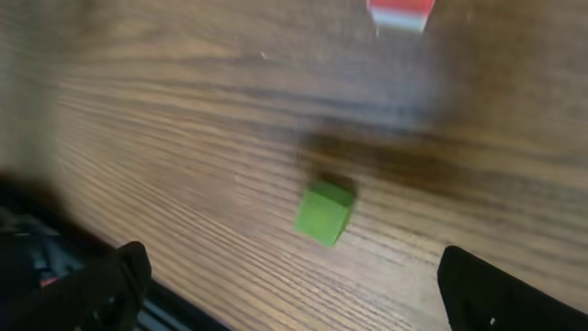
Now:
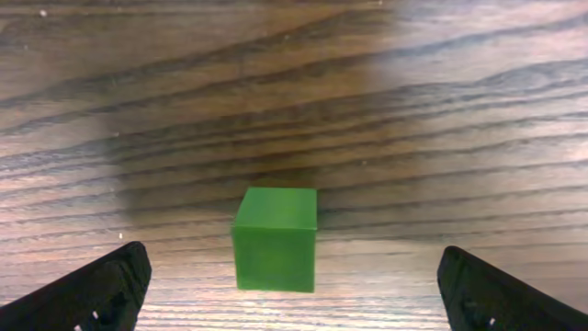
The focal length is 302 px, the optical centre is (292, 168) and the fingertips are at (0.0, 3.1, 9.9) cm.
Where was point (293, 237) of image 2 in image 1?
[333, 209]
